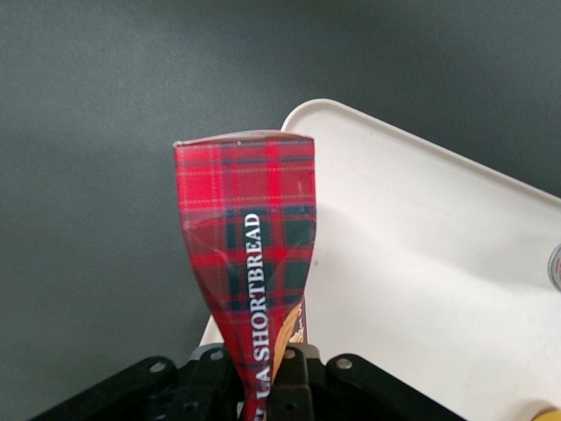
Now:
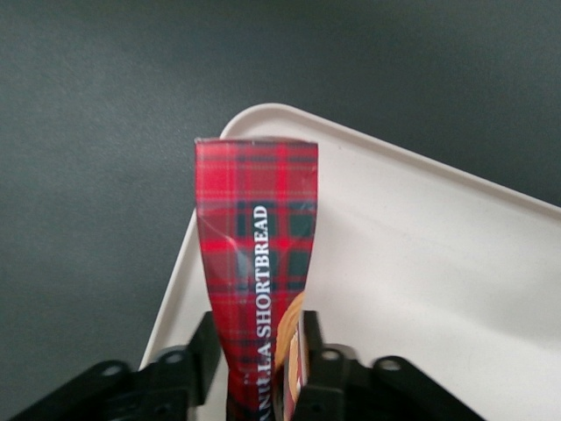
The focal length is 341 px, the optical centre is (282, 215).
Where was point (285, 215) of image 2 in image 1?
moved
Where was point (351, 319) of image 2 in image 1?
[370, 262]
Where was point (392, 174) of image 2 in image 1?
[409, 156]
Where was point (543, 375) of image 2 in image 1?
[504, 309]
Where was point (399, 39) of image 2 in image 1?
[424, 46]
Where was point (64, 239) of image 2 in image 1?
[167, 194]
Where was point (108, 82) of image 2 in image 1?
[199, 77]
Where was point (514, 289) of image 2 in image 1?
[492, 247]
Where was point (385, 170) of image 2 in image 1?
[404, 153]
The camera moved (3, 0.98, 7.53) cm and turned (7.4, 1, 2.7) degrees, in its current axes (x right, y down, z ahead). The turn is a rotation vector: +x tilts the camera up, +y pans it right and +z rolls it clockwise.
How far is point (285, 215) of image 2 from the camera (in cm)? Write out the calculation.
In image 1: it moved, so can't triangulate
Depth by eye ~ 11.1 cm
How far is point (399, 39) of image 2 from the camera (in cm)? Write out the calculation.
In image 1: (424, 46)
Lens distortion: small
Corrected for the turn = (424, 46) rotated by (-7.4, -1, -2.7) degrees = (403, 93)
Disparity in y = 93 - 39 = 54 px
Pixels from centre = 93 - 215 = -122 px
Depth = (focal length * move down - pixels from centre * move ahead) / disparity = (341 * 0.98 - (-122) * 7.53) / 54 = (334.18 - (-918.66)) / 54 = 1252.84 / 54 = 23.2 cm
